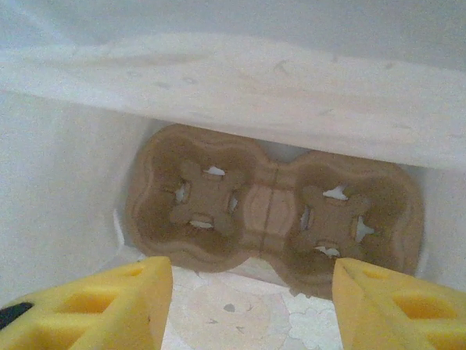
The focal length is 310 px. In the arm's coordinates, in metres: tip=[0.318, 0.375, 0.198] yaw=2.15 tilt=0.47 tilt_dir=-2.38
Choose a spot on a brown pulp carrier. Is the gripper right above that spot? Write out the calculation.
Brown pulp carrier: at (270, 210)
Spot straight below the gripper: (268, 206)
Error right in the picture: about 0.001 m
Error up in the picture: about -0.003 m
Picture right, in the arm's axes = (cos(yaw), sin(yaw)) = (cos(2.15), sin(2.15)) = (-0.547, 0.837)
Picture up, in the arm's axes = (-sin(yaw), cos(yaw)) = (-0.837, -0.547)
Move = error right * picture right + error up * picture up = 0.001 * (-0.547, 0.837) + (-0.003) * (-0.837, -0.547) = (0.002, 0.002) m
Goal = tip + move = (0.318, 0.375) + (0.002, 0.002) = (0.320, 0.377) m
Distance to move = sqrt(0.002^2 + 0.002^2) = 0.003 m
Lined up (within 0.02 m)? 0.003 < 0.02, so yes
